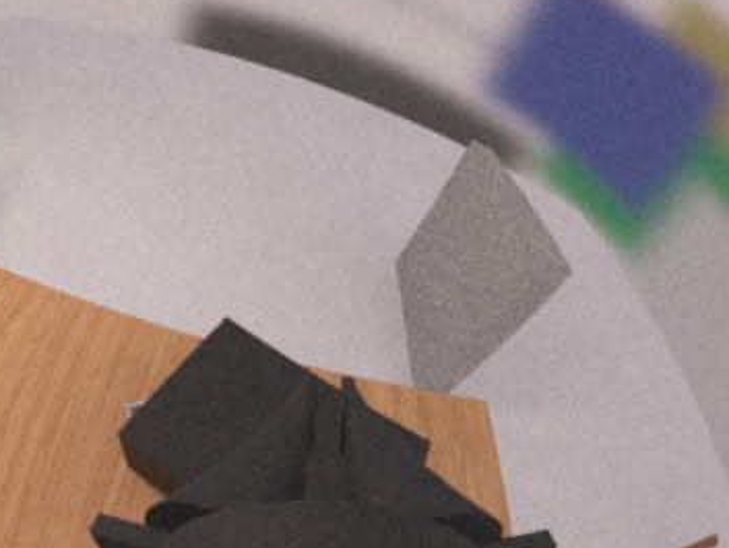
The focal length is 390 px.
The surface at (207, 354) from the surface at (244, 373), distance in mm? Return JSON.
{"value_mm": 36}
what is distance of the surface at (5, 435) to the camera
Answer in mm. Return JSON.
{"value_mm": 228}
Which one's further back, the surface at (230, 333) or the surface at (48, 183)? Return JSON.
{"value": "surface at (48, 183)"}
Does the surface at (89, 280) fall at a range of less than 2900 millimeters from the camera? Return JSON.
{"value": true}
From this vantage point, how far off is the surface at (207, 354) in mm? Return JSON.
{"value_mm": 307}
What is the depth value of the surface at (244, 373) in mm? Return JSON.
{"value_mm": 312}
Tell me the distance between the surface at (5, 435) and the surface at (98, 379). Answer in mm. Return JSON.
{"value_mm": 122}
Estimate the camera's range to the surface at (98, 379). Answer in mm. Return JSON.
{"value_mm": 323}
